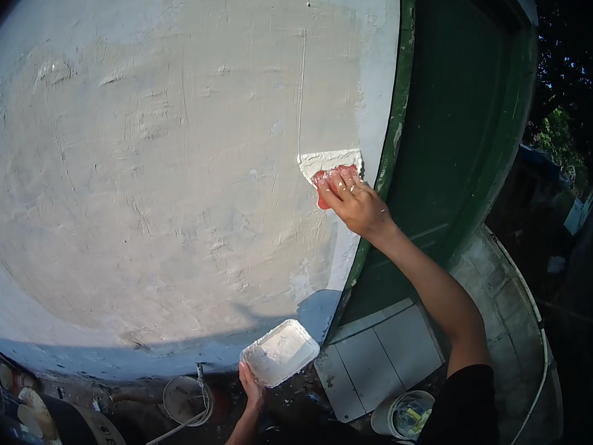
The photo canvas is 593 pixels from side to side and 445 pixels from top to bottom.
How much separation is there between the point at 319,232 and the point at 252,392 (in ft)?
1.33

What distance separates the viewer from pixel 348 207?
333mm

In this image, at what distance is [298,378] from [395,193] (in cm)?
132.8

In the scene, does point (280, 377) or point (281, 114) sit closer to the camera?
point (281, 114)

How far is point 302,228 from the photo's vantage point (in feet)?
1.63

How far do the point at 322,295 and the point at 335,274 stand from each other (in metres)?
0.13

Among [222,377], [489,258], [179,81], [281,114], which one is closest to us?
[179,81]

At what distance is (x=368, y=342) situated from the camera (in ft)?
4.72

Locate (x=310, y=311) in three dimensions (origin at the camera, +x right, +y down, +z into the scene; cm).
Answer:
(5.5, 34.4, 83.5)

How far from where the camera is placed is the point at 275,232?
47.7cm

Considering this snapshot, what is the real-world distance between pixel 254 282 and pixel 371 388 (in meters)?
1.34

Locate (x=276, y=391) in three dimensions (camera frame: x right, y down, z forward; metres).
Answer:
(-0.126, 1.157, 1.237)

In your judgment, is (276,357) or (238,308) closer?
(276,357)

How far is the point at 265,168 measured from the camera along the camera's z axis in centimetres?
37.2

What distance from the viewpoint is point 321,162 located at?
0.39m

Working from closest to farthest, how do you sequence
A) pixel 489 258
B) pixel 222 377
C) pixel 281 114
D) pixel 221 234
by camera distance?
pixel 281 114 → pixel 221 234 → pixel 489 258 → pixel 222 377

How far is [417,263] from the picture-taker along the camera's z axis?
0.32 meters

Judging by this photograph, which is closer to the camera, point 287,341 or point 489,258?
point 287,341

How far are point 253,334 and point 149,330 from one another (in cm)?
40.1

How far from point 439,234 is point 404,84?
3.449 feet

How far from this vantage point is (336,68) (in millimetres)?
290

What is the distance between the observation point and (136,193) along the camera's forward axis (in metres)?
0.30

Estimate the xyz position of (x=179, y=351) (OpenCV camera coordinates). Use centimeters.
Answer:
(-47.8, 53.1, 73.3)
